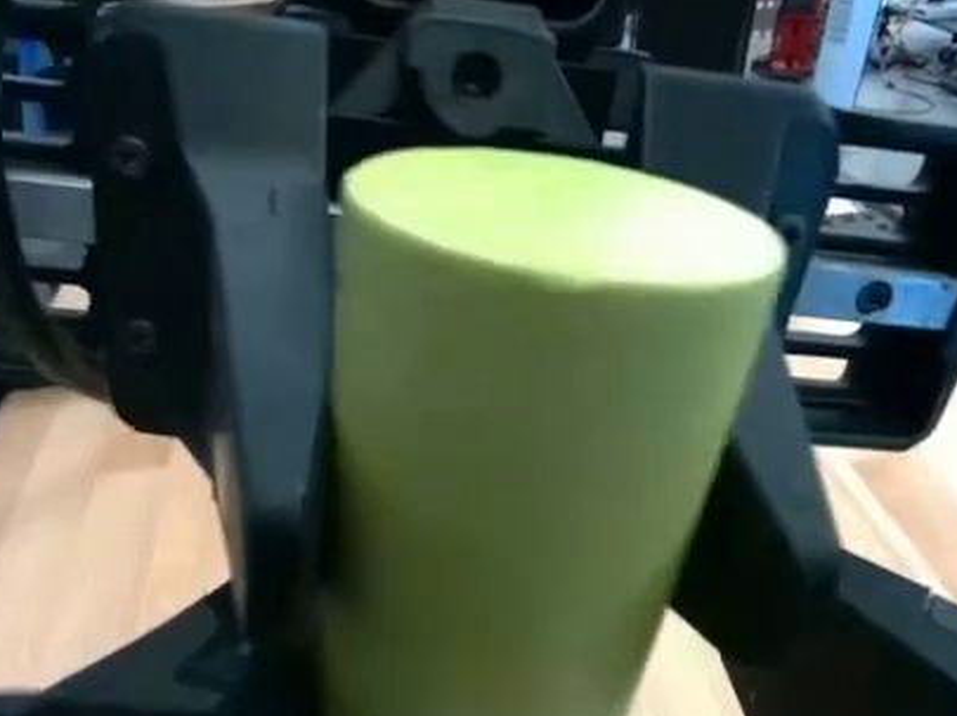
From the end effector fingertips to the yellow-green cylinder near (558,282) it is 0.065 m.
